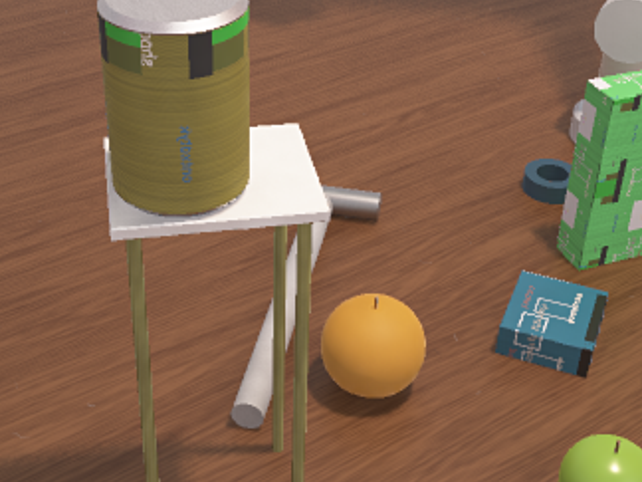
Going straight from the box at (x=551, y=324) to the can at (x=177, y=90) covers 45.8cm.
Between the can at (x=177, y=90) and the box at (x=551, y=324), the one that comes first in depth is the can.
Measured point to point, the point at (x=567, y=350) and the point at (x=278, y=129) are 34.2cm apart.
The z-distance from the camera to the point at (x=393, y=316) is 80.0cm.
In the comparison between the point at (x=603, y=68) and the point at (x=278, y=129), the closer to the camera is the point at (x=278, y=129).
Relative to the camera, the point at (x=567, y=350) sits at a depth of 84.9cm.
